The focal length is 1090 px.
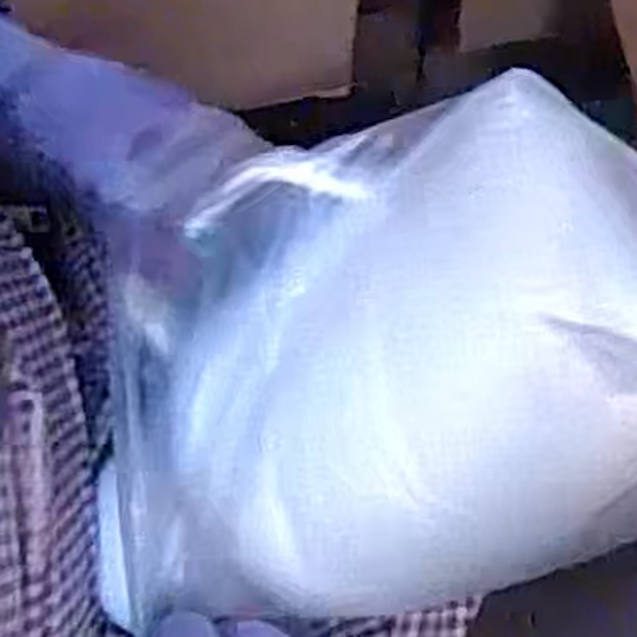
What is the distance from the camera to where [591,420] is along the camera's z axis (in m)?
0.344

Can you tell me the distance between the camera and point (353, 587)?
379 millimetres

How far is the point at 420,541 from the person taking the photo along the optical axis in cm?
36.5

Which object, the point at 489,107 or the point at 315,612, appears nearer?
the point at 489,107

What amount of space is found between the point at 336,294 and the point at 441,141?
0.199 feet

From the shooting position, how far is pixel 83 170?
1.214 ft

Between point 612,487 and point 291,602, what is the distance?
116mm

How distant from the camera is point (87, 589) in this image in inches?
15.75

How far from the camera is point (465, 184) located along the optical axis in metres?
0.348

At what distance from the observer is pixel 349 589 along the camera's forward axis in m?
0.379

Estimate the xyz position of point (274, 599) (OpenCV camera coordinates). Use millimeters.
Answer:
(-14, 94, 384)

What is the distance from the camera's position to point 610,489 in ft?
1.152

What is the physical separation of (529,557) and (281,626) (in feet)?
0.299

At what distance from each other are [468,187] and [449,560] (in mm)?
123

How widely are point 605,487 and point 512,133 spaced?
11.7cm

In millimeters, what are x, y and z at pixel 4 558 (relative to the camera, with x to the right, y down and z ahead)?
(-85, 64, 311)

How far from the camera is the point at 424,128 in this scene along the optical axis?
35.8 centimetres

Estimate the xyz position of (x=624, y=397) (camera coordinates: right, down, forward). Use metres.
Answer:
(0.096, 0.024, 0.340)

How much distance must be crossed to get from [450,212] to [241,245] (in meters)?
0.070
